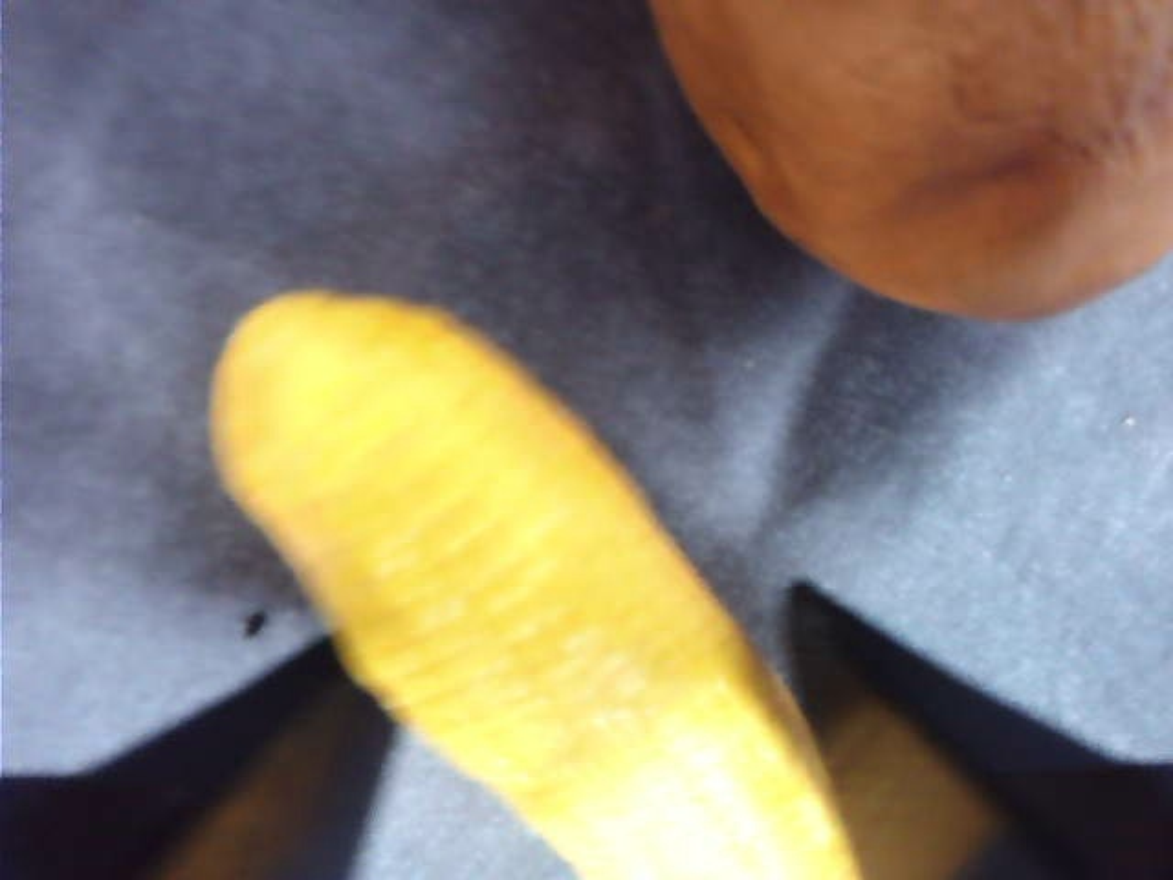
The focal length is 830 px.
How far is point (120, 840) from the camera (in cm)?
6.2
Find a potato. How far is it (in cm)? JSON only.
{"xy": [933, 149], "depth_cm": 8.1}
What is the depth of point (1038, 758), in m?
0.08
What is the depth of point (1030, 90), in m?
0.08
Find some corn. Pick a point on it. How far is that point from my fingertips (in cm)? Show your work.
Where the fingertips would meet: pixel (600, 609), depth: about 13.3 cm
Corn: pixel (515, 626), depth: about 10.4 cm
Ahead = object depth - fingertip depth = 10.4 - 13.3 = -2.9 cm
Right of the fingertips: about -1.1 cm
Down from the fingertips: about -0.4 cm
Distance = sqrt(ahead^2 + right^2 + down^2) = sqrt((-2.9)^2 + (-1.1)^2 + (-0.4)^2) = 3.1 cm
